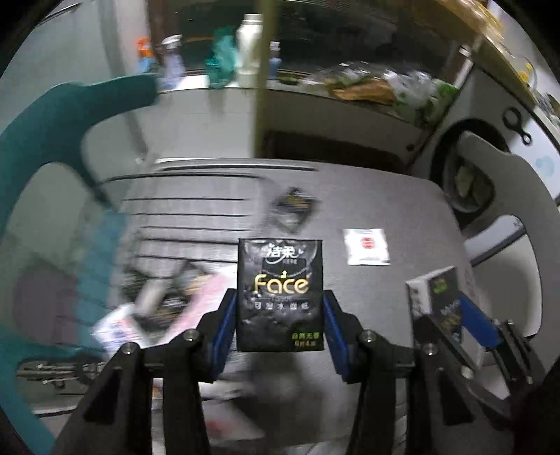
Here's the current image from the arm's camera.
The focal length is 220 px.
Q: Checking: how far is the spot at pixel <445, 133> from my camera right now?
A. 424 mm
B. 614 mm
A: B.
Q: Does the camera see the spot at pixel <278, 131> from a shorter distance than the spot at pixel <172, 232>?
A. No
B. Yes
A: A.
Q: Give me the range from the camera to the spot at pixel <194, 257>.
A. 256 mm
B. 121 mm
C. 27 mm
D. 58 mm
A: A.
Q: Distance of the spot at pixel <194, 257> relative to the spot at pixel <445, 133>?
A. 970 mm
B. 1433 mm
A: A.
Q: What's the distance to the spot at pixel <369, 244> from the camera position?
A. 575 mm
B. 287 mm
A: B.
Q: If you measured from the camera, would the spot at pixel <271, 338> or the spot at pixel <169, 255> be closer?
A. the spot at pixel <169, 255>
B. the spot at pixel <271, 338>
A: B.
